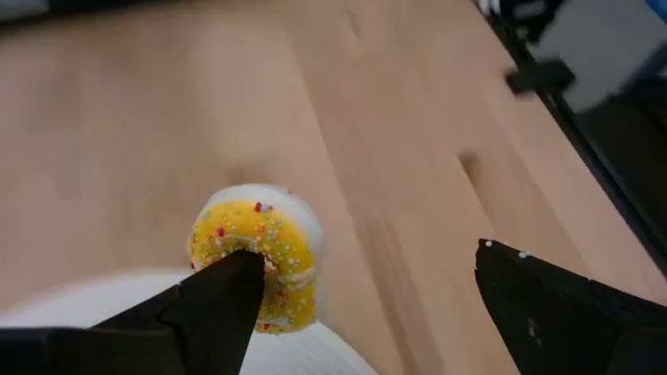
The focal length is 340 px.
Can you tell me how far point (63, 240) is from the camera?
0.239 metres

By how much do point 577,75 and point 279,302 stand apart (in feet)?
1.097

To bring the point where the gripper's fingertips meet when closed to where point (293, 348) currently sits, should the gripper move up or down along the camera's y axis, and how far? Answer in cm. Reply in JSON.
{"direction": "down", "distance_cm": 7.6}

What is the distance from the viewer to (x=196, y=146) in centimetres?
27.2

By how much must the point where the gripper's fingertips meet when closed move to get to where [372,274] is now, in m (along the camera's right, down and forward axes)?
(0.014, 0.037, 0.118)

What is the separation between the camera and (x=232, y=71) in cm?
30.7

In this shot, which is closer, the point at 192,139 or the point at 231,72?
the point at 192,139

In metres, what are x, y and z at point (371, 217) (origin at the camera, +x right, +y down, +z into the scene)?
(0.025, 0.019, 0.245)

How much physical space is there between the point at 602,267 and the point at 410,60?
0.222 metres

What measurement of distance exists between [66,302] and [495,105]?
0.352 meters

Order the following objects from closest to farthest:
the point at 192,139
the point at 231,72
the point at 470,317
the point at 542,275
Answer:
1. the point at 542,275
2. the point at 470,317
3. the point at 192,139
4. the point at 231,72

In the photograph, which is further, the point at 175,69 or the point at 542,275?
the point at 175,69

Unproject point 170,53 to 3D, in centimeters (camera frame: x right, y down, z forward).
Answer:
(-15.7, -13.0, 31.7)

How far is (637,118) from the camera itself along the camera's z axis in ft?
0.913

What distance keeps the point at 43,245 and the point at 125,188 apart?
65mm

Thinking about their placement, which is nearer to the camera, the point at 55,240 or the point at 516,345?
the point at 516,345

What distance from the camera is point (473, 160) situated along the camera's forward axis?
0.865 feet

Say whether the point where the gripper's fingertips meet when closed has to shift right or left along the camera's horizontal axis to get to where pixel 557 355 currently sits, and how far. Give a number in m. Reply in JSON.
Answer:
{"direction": "right", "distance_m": 0.037}

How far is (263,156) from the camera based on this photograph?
26.8 centimetres

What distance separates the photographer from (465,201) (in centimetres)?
24.9

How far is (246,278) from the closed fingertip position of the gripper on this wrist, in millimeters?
40

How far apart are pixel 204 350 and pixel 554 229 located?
25.1 cm

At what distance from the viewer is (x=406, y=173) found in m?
0.260

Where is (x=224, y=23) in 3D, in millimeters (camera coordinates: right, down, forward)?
(-111, -167, 334)

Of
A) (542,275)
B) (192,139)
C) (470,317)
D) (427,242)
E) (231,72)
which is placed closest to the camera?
(542,275)

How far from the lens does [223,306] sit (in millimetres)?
76

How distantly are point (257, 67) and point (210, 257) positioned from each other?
9.72 inches
